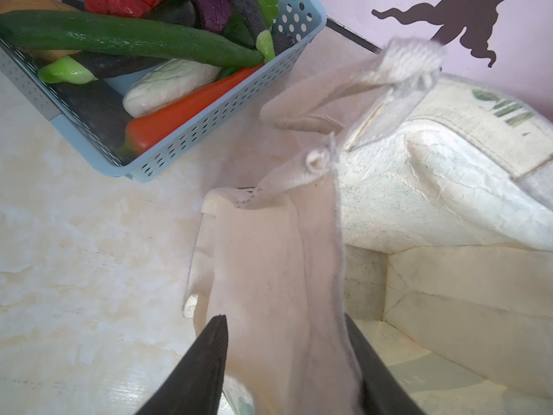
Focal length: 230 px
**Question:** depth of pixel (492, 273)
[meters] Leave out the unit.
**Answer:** 0.216

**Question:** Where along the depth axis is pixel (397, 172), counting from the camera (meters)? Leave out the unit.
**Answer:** 0.187

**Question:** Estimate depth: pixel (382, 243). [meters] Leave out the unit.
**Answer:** 0.319

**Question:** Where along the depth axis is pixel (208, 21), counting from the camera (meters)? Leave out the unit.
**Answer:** 0.263

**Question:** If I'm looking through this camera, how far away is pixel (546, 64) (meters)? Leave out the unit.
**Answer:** 0.397

